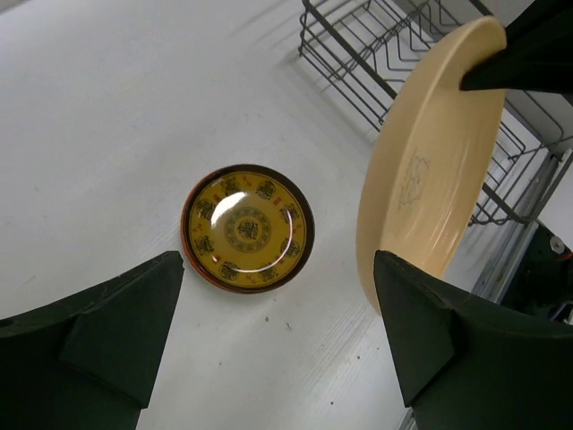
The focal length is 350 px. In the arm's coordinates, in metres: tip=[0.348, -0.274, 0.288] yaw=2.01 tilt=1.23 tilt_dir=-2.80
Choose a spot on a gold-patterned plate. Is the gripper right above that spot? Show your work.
Gold-patterned plate: pixel (247, 221)
Going straight down, the gripper lands at: (217, 308)
Offset right in the image ≈ 0.026 m
Offset up in the image ≈ 0.098 m
Image right, in the arm's axes = (cos(yaw), sin(yaw)) = (cos(2.01), sin(2.01)) = (-0.425, 0.905)
Image up, in the arm's axes = (-sin(yaw), cos(yaw)) = (-0.905, -0.425)
Move = offset right × image right + offset up × image up = 0.026 × (-0.425, 0.905) + 0.098 × (-0.905, -0.425) = (-0.100, -0.018) m
Goal = tip + move = (0.348, -0.274) + (-0.100, -0.018) = (0.248, -0.292) m
Distance to move = √((-0.100)² + (-0.018)²) = 0.102 m
Lined up (within 0.02 m)? 0.102 ≥ 0.02, so no
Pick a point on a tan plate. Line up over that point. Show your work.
Tan plate: pixel (436, 139)
Going straight down, the gripper lands at: (217, 308)
Offset right in the image ≈ 0.135 m
Offset up in the image ≈ 0.109 m
Image right, in the arm's axes = (cos(yaw), sin(yaw)) = (cos(2.01), sin(2.01)) = (-0.425, 0.905)
Image up, in the arm's axes = (-sin(yaw), cos(yaw)) = (-0.905, -0.425)
Move = offset right × image right + offset up × image up = 0.135 × (-0.425, 0.905) + 0.109 × (-0.905, -0.425) = (-0.156, 0.076) m
Goal = tip + move = (0.348, -0.274) + (-0.156, 0.076) = (0.192, -0.198) m
Distance to move = √((-0.156)² + 0.076²) = 0.174 m
Lined up already (within 0.02 m)? 0.174 ≥ 0.02, so no
